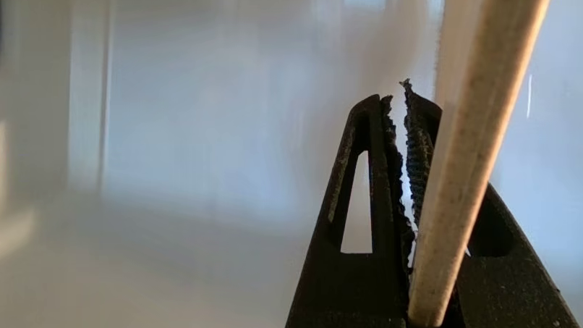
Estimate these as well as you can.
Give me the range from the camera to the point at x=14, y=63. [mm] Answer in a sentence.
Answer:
It's about 553 mm away.
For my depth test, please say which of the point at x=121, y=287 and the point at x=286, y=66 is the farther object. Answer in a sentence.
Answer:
That's the point at x=286, y=66.
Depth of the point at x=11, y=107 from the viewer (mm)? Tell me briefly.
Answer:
562 mm, roughly.
